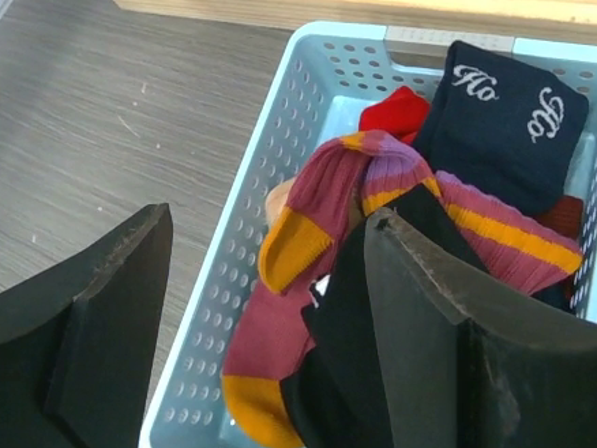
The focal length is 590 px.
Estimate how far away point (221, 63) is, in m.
0.530
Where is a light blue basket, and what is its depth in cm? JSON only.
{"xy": [277, 143], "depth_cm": 40.5}
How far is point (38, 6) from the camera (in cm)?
65.6
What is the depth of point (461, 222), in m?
0.299
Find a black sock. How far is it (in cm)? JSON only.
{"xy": [338, 361], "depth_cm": 32.5}
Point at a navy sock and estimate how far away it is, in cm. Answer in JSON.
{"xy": [502, 121], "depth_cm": 32.9}
